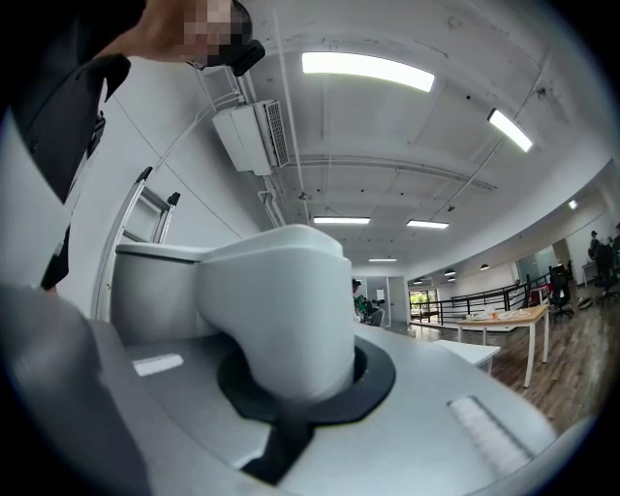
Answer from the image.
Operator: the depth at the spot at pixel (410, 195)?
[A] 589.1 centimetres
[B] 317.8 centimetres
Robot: [B]
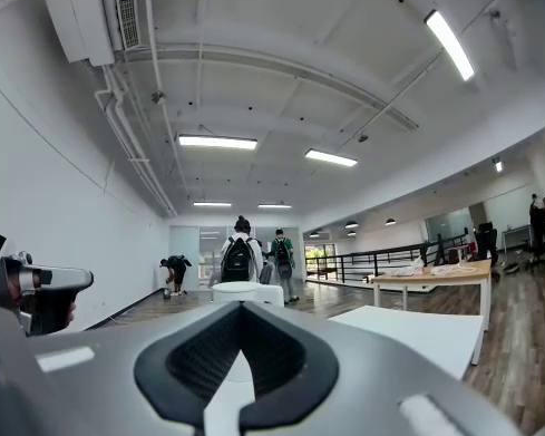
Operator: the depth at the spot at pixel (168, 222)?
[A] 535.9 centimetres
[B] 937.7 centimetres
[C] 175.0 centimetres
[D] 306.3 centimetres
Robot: [A]
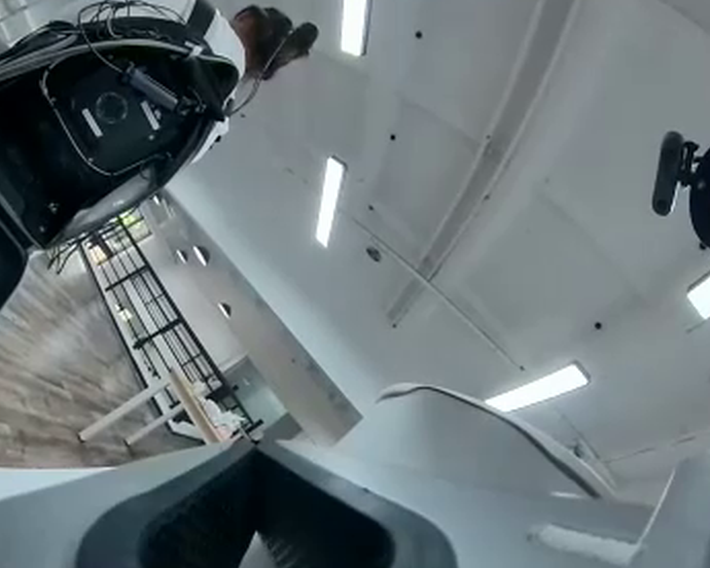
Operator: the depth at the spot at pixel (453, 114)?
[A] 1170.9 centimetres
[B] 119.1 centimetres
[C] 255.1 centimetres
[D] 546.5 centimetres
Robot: [C]
